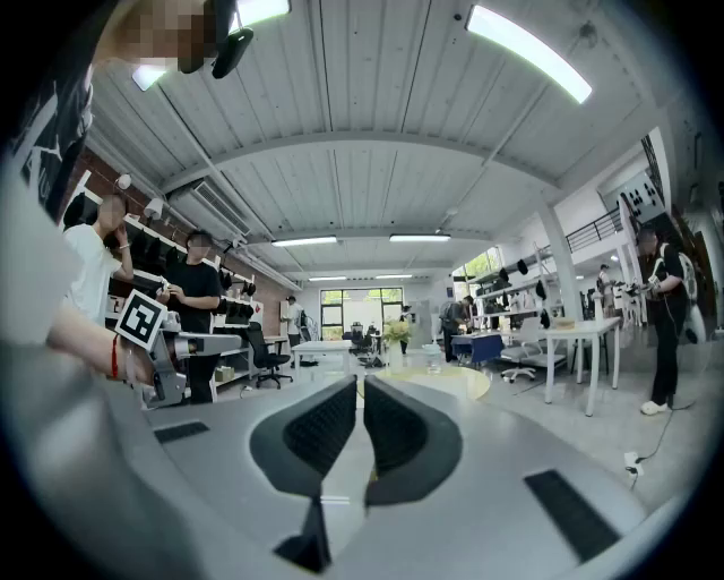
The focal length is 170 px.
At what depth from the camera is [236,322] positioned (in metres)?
2.532

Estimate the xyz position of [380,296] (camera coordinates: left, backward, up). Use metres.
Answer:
(-0.517, -5.462, -0.171)

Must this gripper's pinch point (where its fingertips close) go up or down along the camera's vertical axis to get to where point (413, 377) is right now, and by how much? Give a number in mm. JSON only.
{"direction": "down", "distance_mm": 355}

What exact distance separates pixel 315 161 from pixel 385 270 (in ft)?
12.449

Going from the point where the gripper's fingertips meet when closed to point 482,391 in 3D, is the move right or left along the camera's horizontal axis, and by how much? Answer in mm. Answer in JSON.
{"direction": "right", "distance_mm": 439}

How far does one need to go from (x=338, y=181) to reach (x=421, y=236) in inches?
69.10

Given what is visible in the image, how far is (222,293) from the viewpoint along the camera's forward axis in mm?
2290

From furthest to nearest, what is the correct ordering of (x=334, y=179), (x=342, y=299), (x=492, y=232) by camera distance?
(x=342, y=299), (x=492, y=232), (x=334, y=179)

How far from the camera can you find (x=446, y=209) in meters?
2.767

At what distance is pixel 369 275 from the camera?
5396 millimetres

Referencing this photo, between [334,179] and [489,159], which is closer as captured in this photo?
[489,159]

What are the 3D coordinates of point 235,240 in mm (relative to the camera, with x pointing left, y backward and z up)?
(2327, -2586, 908)

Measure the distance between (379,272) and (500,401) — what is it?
4.420 metres

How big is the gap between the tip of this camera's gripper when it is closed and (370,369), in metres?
4.109

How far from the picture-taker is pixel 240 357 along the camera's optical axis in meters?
2.719

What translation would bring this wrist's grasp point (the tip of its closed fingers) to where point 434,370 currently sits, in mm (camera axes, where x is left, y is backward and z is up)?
(-375, -702, -366)

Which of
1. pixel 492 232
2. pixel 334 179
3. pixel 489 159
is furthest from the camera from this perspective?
pixel 492 232

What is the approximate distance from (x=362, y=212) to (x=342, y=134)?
1.544 meters

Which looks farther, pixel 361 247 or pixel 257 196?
pixel 361 247

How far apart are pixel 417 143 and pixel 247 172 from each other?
7.084 ft

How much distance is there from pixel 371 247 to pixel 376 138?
2917 millimetres

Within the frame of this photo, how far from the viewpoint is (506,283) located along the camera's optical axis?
2.839 metres

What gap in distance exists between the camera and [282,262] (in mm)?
4804

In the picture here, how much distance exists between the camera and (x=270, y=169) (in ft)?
5.855

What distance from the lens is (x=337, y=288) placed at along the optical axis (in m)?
5.410

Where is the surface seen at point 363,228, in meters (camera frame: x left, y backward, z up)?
(0.020, -3.375, 1.288)

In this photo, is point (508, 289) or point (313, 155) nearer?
point (313, 155)
